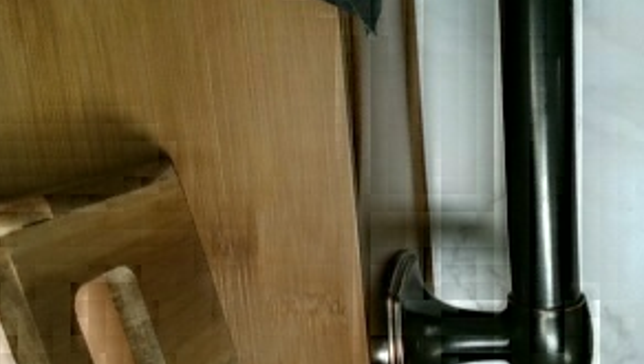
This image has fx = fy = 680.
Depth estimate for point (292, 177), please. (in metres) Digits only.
0.172

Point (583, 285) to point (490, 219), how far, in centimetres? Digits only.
4.8

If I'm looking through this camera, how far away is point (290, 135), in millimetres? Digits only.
169

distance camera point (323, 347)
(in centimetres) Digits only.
18.0

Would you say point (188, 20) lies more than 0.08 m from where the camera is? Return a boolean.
true

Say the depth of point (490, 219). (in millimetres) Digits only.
286

